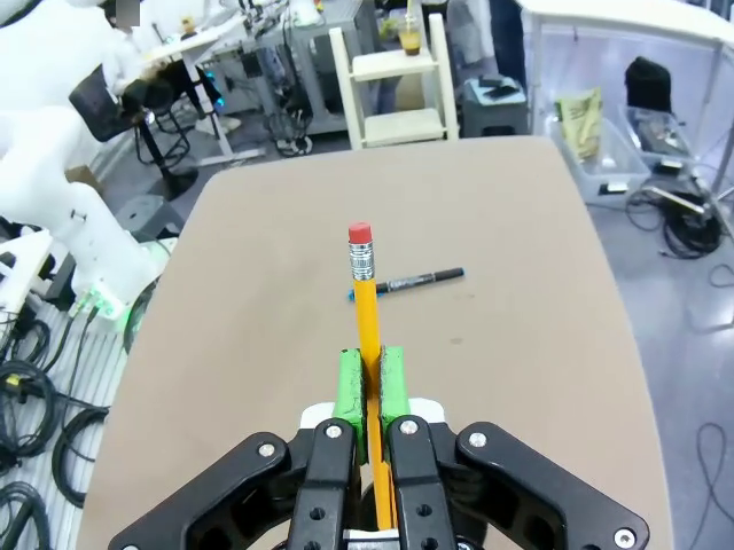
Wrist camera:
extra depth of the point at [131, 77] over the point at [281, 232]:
150.5 centimetres.
